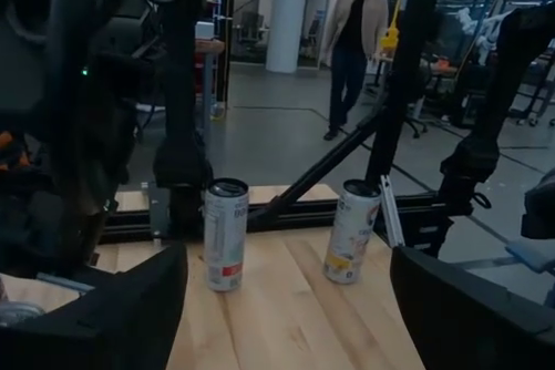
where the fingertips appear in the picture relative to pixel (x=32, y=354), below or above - Above.
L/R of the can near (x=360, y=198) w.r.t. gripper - Right.
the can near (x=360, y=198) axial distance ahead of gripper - 36.8cm.
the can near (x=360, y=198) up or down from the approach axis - Down.
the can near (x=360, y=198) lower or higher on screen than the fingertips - Higher.
